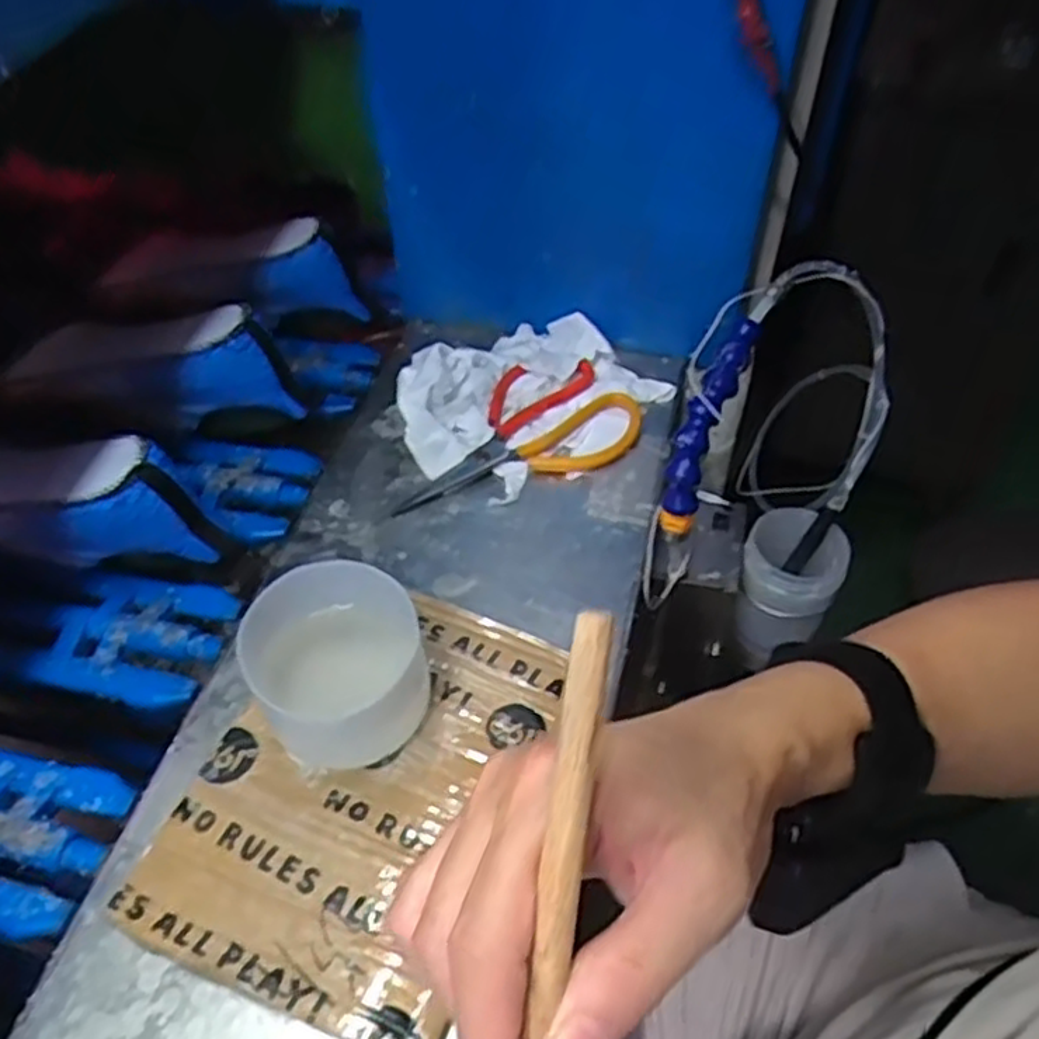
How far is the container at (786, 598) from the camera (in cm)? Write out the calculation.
Edges: (817, 514), (744, 659)
True span ≈ 12.5 cm
Span in pixels = √((817 − 744)² + (659 − 514)²) = 162 px
Focal length ≈ 880 px
Depth = focal length × true span ÷ span in pixels = 880 × 12.5 ÷ 162 = 67.9 cm
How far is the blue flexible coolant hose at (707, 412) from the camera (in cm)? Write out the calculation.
Edges: (742, 320), (666, 530)
True span ≈ 14.5 cm
Span in pixels = √((742 − 666)² + (530 − 320)²) = 223 px
Depth = focal length × true span ÷ span in pixels = 880 × 14.5 ÷ 223 = 57.2 cm
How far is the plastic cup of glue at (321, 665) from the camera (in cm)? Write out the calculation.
Edges: (328, 560), (328, 770)
True span ≈ 11.2 cm
Span in pixels = 770 − 560 = 210 px
Depth = focal length × true span ÷ span in pixels = 880 × 11.2 ÷ 210 = 46.9 cm
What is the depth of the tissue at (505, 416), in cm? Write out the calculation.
Edges: (406, 446), (672, 384)
True span ≈ 20.5 cm
Span in pixels = √((672 − 406)² + (446 − 384)²) = 273 px
Depth = focal length × true span ÷ span in pixels = 880 × 20.5 ÷ 273 = 66.1 cm
